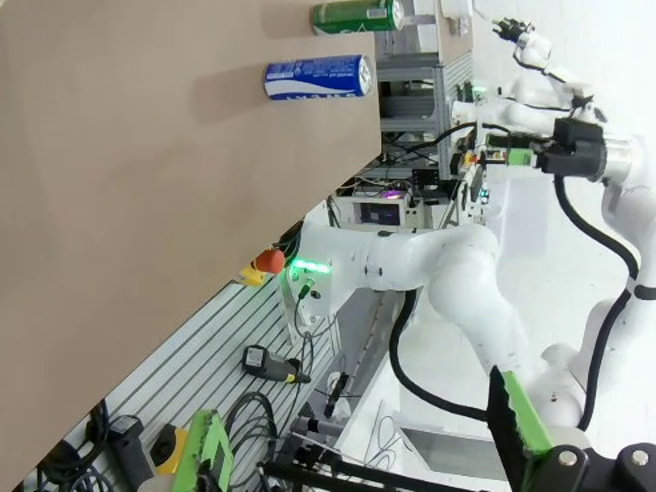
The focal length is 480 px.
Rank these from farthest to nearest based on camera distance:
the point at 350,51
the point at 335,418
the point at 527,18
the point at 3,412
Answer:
the point at 527,18 > the point at 335,418 > the point at 350,51 > the point at 3,412

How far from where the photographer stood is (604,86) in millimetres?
3572

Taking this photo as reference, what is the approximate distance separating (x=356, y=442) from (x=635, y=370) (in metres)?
3.282

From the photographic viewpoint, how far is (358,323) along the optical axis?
3.666m

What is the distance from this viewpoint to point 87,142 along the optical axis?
36.4 cm

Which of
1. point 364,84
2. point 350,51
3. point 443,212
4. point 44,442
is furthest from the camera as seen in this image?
point 443,212

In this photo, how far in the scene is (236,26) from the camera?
52.9 centimetres

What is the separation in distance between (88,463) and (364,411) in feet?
2.590

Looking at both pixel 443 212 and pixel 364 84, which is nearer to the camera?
pixel 364 84

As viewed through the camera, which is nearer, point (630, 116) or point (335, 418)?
point (335, 418)

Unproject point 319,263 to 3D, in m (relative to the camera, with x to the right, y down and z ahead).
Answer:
(-0.017, 0.033, 0.932)

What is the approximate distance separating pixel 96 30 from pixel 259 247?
13.52 inches

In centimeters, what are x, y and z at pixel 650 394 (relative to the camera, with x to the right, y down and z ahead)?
(248.8, 109.0, 301.7)

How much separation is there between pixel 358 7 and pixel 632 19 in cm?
386.0

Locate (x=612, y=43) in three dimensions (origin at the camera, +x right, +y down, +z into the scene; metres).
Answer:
(2.387, -1.755, 3.347)

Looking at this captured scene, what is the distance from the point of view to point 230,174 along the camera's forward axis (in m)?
0.551

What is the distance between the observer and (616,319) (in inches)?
24.62

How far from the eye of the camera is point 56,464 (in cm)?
45.7

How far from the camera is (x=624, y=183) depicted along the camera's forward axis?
2.113 feet

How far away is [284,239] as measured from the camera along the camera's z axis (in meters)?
0.907

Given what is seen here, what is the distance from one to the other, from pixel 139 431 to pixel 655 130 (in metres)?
4.498

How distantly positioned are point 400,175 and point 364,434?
1.939 meters
